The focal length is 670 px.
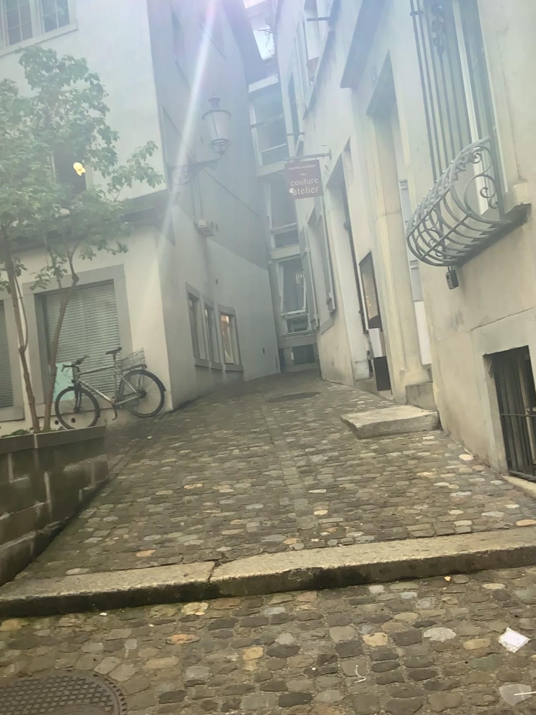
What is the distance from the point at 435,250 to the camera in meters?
4.10

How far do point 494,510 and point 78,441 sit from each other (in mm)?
2593

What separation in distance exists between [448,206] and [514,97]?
0.59m

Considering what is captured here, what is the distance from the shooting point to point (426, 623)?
2557mm

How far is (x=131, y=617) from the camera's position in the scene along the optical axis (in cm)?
284

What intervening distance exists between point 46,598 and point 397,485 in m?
2.06

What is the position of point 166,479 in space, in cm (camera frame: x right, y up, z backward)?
(-71, -85, -470)

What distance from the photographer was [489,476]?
13.3ft

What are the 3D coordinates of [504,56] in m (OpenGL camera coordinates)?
(1.13, 1.43, -3.18)

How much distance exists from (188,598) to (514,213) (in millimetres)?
2379

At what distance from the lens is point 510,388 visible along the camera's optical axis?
3999mm

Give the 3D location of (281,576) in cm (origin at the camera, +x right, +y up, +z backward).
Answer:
(6, -99, -303)

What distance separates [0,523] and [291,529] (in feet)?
4.74

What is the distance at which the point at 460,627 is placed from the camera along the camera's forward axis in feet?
8.21

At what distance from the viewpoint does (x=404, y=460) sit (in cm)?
454

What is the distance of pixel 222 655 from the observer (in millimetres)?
2510

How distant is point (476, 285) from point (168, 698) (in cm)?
293

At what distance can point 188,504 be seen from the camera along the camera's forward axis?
13.5 ft
